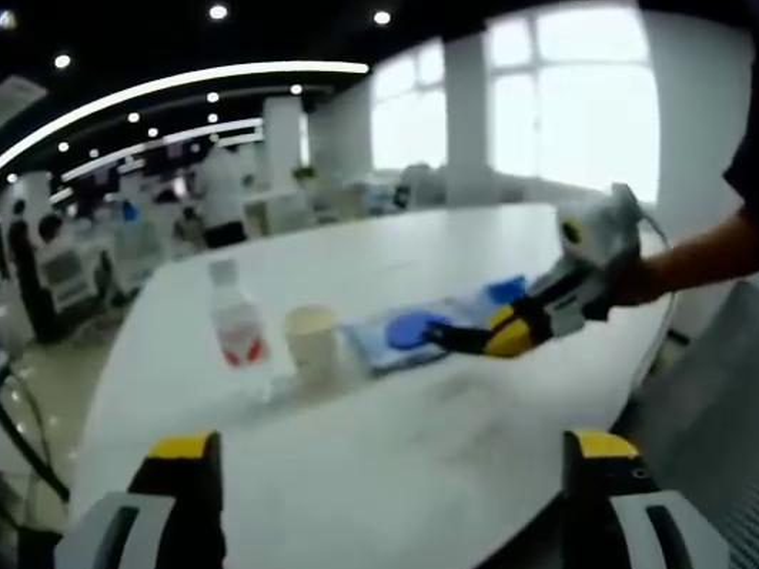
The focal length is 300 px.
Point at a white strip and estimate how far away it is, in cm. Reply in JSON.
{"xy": [298, 66], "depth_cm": 340.1}
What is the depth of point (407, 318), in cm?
47.6
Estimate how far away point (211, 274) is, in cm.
26.2
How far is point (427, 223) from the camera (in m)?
1.198
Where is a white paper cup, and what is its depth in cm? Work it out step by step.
Pixel: (311, 323)
Opposite edges: (309, 305), (313, 385)
Apparent size = sqrt((313 - 309)^2 + (385 - 305)^2) = 80 px
Real size: about 9.9 cm
Depth = focal length * real size / apparent size = 300 * 9.9 / 80 = 37.1 cm
